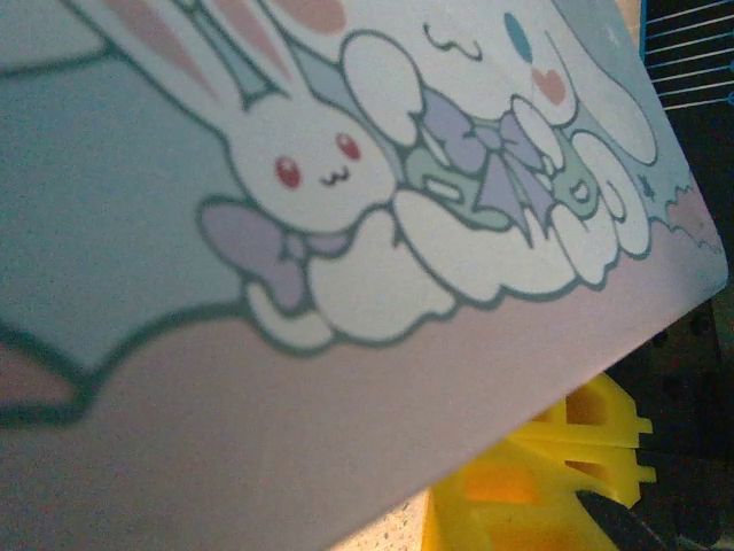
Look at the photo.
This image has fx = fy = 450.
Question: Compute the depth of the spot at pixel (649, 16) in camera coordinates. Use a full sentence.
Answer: The camera sees the spot at pixel (649, 16) at a depth of 23 inches.

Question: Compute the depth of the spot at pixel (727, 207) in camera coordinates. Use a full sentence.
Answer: The camera sees the spot at pixel (727, 207) at a depth of 22 inches.

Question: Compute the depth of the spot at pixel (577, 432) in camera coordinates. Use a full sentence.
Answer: The camera sees the spot at pixel (577, 432) at a depth of 4 inches.

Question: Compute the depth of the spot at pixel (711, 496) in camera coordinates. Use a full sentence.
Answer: The camera sees the spot at pixel (711, 496) at a depth of 4 inches.

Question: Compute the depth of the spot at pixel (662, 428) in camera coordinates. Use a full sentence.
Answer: The camera sees the spot at pixel (662, 428) at a depth of 4 inches.

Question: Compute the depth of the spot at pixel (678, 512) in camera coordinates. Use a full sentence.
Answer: The camera sees the spot at pixel (678, 512) at a depth of 4 inches.

